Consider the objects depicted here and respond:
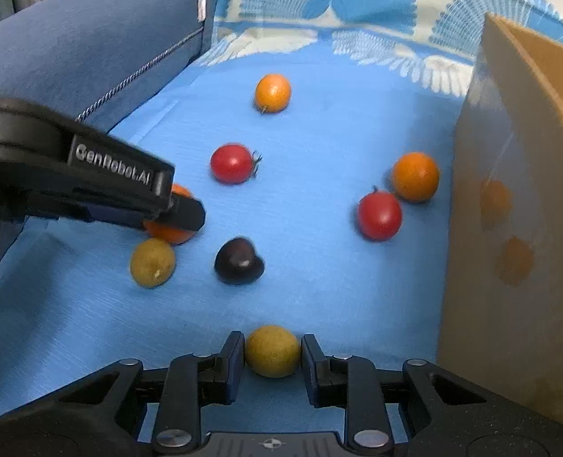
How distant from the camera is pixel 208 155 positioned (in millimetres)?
284

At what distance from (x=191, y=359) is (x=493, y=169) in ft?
0.574

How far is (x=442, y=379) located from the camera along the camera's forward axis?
77mm

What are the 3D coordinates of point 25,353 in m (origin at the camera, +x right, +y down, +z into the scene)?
(-0.170, 0.078, 0.162)

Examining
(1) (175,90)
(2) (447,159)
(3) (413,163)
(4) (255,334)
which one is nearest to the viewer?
(4) (255,334)

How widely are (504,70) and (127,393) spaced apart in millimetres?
249

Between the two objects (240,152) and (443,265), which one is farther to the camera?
(240,152)

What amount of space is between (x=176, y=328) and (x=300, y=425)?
88mm

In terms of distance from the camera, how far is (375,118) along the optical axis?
0.316m

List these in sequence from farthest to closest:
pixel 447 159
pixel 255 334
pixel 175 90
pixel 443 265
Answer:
pixel 175 90, pixel 447 159, pixel 443 265, pixel 255 334

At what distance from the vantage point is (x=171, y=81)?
41.3cm

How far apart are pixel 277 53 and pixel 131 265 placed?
371mm

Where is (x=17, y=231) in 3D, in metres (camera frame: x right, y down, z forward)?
(-0.237, -0.004, 0.233)

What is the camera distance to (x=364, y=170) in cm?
26.8

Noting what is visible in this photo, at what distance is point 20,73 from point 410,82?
16.53 inches

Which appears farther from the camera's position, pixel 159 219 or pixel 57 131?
pixel 159 219

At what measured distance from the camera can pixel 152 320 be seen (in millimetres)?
184

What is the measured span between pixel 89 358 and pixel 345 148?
0.256 meters

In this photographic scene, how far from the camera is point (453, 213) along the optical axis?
225mm

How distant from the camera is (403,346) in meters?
0.167

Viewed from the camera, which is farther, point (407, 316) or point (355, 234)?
point (355, 234)

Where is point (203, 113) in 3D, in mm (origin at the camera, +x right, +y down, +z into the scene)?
(-79, -121, 328)

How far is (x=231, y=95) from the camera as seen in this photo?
1.139 feet
